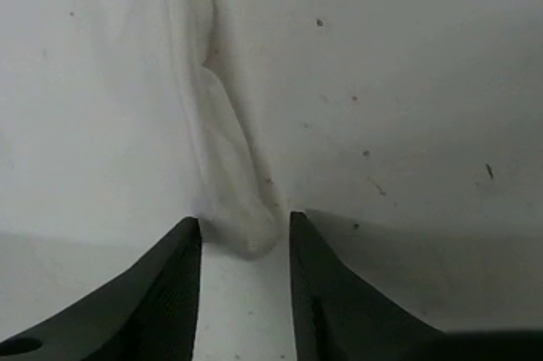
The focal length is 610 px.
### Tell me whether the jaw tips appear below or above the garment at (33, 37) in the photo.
Below.

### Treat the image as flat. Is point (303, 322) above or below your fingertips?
Below.

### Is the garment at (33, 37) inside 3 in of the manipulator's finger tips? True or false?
False.

